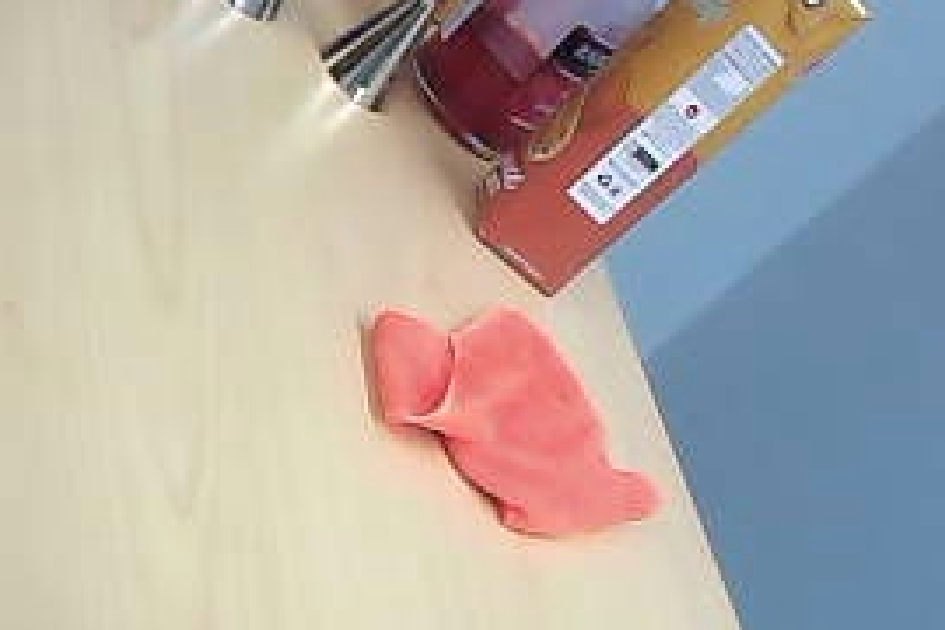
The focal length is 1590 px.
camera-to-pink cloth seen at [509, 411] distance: 0.76 m
